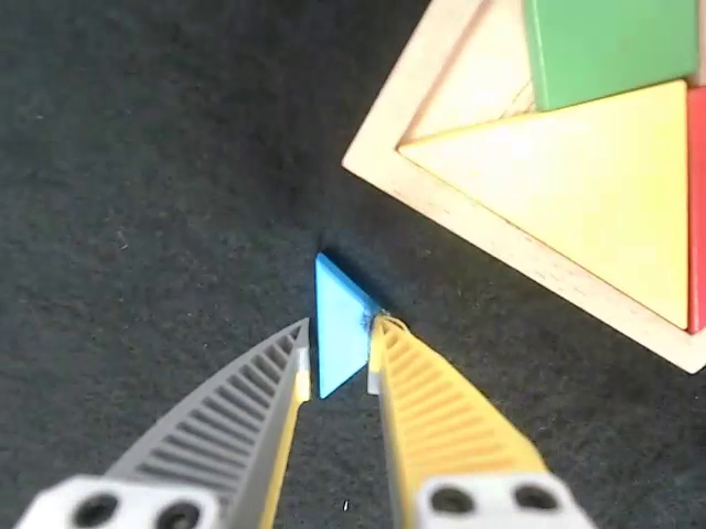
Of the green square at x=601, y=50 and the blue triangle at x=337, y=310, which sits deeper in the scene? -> The blue triangle.
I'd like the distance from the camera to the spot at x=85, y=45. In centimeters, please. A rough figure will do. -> 13 cm.
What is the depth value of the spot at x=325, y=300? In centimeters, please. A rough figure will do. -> 14 cm.
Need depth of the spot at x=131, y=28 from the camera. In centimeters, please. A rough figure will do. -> 12 cm.
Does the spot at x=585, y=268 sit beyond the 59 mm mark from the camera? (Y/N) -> Y.
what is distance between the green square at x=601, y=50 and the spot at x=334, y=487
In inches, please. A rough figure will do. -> 6 in.
